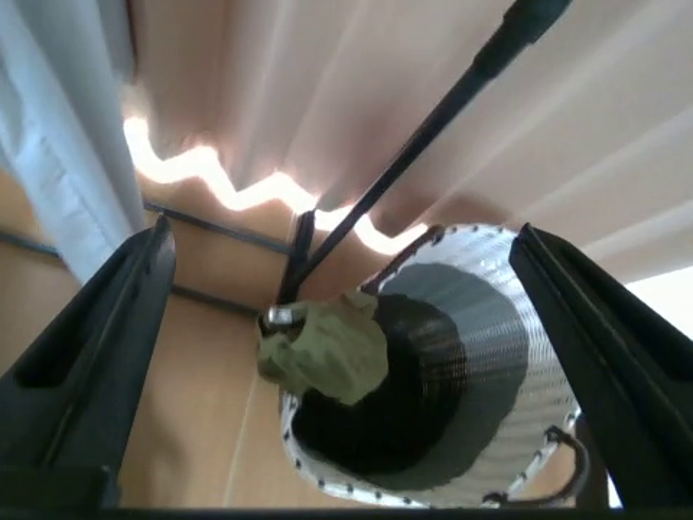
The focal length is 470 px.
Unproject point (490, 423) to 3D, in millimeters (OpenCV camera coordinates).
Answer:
(256, 295, 860)

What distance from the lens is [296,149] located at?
104.9 cm

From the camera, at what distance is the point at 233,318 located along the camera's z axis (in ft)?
3.234

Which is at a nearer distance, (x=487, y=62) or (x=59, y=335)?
(x=59, y=335)

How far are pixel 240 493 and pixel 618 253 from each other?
97.1 centimetres

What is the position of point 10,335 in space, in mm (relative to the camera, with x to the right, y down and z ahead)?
(-632, 143, 826)

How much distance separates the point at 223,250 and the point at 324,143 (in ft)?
1.053

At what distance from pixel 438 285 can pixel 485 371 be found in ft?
0.643

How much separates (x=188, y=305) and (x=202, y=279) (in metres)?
0.064

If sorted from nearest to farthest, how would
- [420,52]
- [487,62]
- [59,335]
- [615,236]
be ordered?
[59,335]
[487,62]
[420,52]
[615,236]

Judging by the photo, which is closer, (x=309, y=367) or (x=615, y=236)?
(x=309, y=367)

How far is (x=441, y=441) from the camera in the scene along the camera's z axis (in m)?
0.944

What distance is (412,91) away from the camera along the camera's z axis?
0.841 m

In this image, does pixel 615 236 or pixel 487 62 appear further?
pixel 615 236

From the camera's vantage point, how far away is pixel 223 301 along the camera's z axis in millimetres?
984

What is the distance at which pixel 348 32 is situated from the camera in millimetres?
732

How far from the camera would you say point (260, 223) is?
3.540 ft

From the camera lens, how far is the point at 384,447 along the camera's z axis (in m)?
1.005

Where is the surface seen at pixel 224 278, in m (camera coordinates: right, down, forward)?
(-0.268, 0.039, 1.002)

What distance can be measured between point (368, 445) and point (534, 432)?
376 mm

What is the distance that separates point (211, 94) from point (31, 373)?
2.930 feet

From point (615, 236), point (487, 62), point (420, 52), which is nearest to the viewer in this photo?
point (487, 62)

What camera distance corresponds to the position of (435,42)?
0.734 metres
